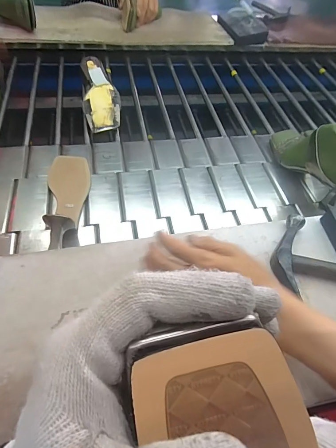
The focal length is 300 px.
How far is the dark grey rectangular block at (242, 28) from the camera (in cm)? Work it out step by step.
Opposite edges: (221, 27), (267, 27)
Real size ≈ 14.8 cm
Size in pixels = 267 − 221 = 46 px
Distance from the camera = focal length × real size / size in pixels = 300 × 14.8 / 46 = 96.5 cm
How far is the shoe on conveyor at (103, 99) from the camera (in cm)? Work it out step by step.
Opposite edges: (94, 56), (100, 132)
Real size ≈ 18.1 cm
Size in pixels = √((100 − 94)² + (132 − 56)²) = 76 px
Distance from the camera = focal length × real size / size in pixels = 300 × 18.1 / 76 = 71.4 cm
